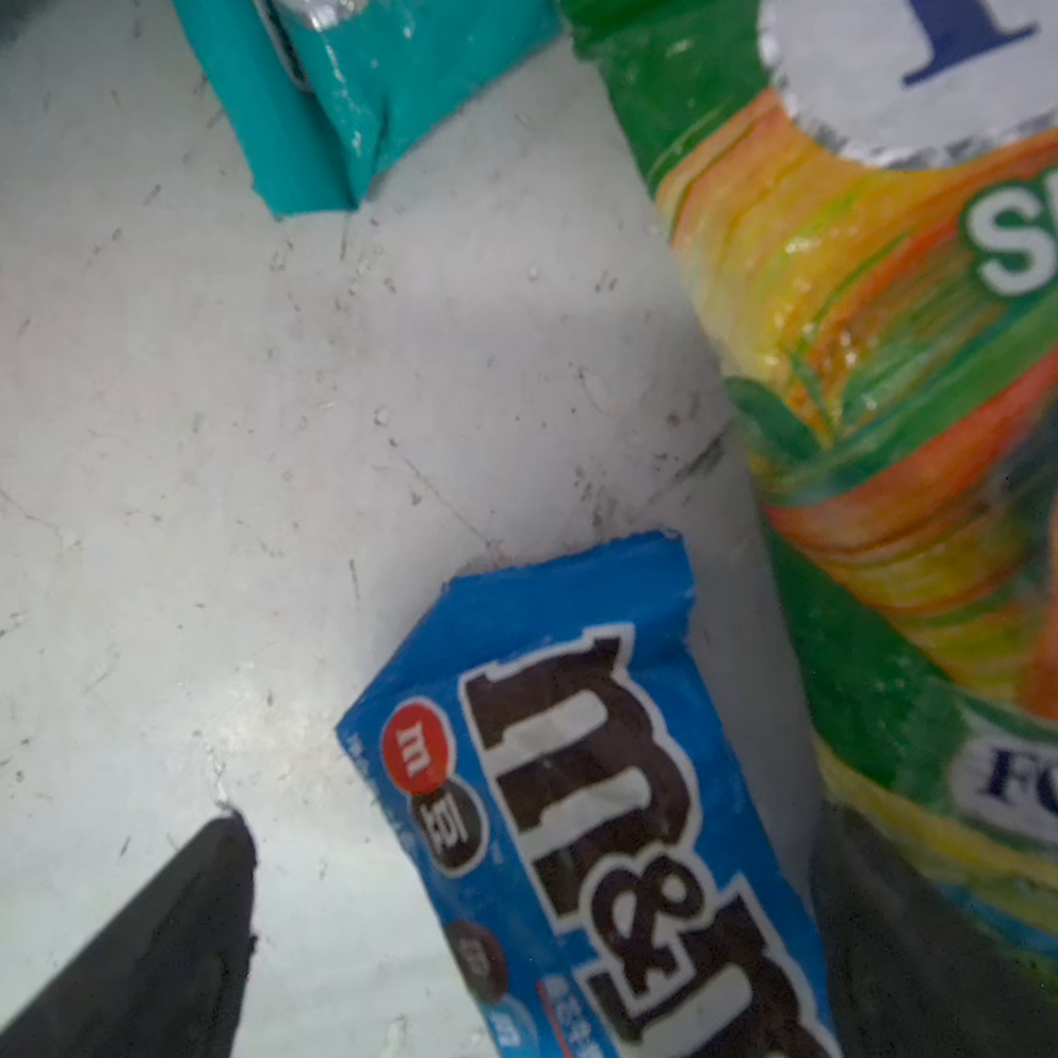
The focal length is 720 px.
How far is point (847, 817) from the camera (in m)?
0.088
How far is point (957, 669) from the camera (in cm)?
8.3
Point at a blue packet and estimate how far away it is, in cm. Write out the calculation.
Position in the image: (539, 749)
Edge pixels: (438, 912), (750, 804)
Size in pixels = √((750 - 438)² + (912 - 804)²) = 330 px
True size ≈ 4.8 cm
Depth = focal length × true size / size in pixels = 720 × 4.8 / 330 = 10.5 cm
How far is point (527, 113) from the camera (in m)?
0.116
